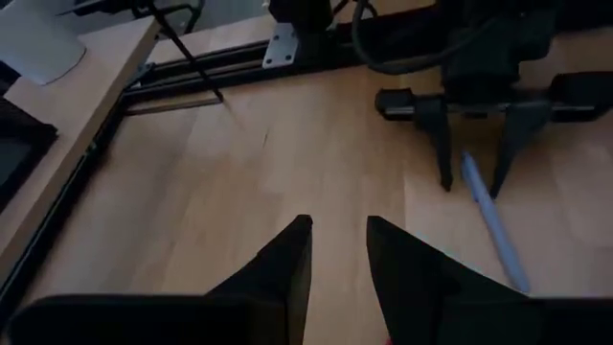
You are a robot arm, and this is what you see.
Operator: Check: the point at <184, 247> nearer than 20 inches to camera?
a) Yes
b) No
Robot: a)
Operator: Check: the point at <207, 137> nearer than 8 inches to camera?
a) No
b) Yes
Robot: a)
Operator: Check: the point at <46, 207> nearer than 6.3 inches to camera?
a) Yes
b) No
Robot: b)
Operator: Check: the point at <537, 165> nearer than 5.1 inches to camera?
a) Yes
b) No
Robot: b)
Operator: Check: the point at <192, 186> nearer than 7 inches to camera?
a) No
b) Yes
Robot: a)
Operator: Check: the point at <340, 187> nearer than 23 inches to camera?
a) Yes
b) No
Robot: a)
